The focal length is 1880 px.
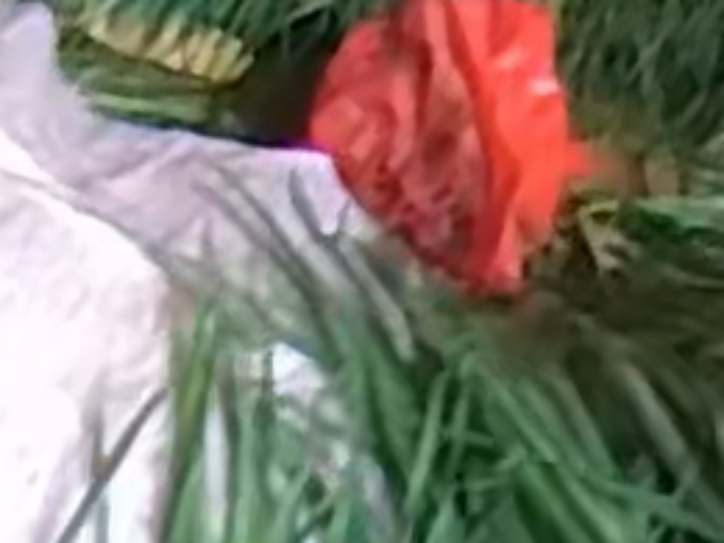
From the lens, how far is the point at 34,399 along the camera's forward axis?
25.59 inches

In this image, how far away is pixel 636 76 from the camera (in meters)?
2.036

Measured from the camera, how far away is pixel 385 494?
2.347 feet

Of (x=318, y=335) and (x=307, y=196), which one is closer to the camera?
(x=318, y=335)

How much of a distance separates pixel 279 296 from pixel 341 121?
38.54 inches

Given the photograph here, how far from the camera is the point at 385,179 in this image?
1.752 metres

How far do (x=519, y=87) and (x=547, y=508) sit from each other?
114.9 cm

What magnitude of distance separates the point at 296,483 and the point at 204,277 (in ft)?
0.427

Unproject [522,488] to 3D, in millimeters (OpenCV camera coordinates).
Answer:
(60, 82, 705)

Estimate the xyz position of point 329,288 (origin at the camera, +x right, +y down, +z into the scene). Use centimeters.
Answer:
(-1.4, 0.7, 83.7)

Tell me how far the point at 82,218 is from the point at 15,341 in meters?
0.108

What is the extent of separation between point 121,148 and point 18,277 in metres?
0.259

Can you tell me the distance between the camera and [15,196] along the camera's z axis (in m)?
0.744

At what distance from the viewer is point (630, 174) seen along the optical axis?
189.7 cm

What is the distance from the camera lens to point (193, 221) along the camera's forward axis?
33.87 inches

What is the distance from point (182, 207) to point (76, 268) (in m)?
0.149

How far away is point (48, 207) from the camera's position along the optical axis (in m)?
0.757

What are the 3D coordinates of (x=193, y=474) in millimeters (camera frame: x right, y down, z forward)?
(-59, 72, 667)

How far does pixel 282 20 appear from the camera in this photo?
207.3 cm
